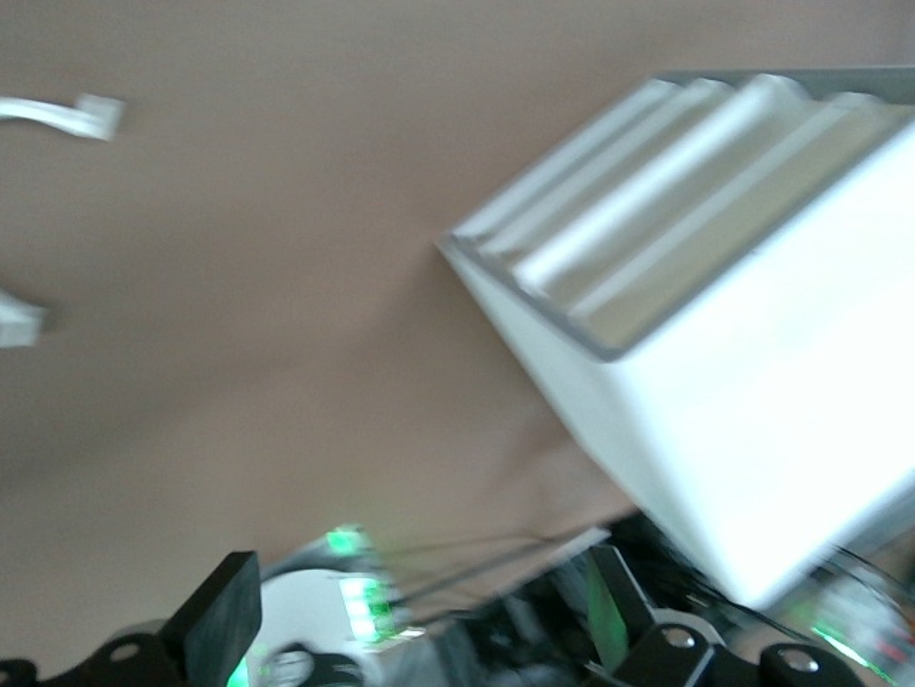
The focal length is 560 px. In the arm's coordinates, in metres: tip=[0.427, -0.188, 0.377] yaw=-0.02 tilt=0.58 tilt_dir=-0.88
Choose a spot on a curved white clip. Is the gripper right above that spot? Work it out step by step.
Curved white clip: at (93, 118)
Where the gripper would land: (271, 224)
Gap right in the picture ≈ -0.104 m
Gap up in the picture ≈ 0.093 m
Picture right, in the arm's axes = (cos(yaw), sin(yaw)) = (cos(-0.02), sin(-0.02)) = (1.000, -0.020)
Picture up, in the arm's axes = (-sin(yaw), cos(yaw)) = (0.020, 1.000)
Move = gap right × picture right + gap up × picture up = -0.104 × (1.000, -0.020) + 0.093 × (0.020, 1.000) = (-0.102, 0.095) m
New position = tip + move = (0.427, -0.188) + (-0.102, 0.095) = (0.325, -0.093) m
Length of the move = √((-0.102)² + 0.095²) = 0.139 m
Lined up (within 0.02 m)? 0.139 ≥ 0.02, so no
